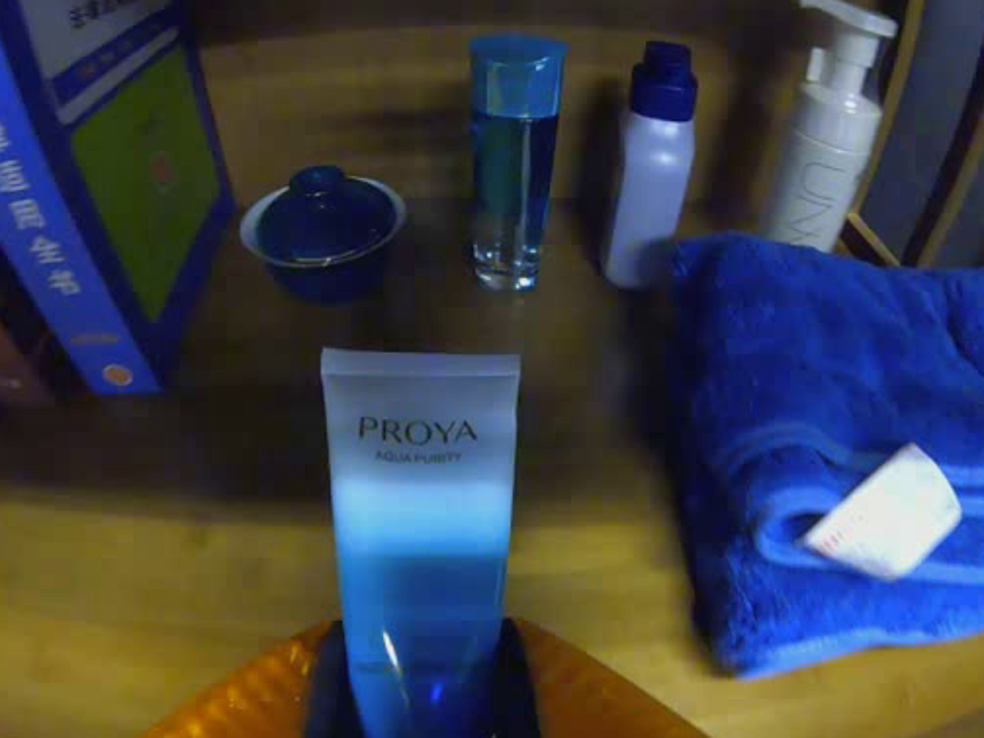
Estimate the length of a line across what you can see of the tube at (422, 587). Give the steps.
Physical size ≈ 3.2 cm
Edges: (339, 587), (505, 587)
Size in pixels = 505 − 339 = 166 px
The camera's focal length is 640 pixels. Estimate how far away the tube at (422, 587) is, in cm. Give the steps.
Distance = focal length × physical size ÷ size in pixels = 640 × 3.2 ÷ 166 = 12.3 cm
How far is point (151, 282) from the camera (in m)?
0.23
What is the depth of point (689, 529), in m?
0.17
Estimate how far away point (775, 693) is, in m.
0.14
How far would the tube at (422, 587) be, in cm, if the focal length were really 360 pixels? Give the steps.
Distance = focal length × physical size ÷ size in pixels = 360 × 3.2 ÷ 166 = 6.9 cm
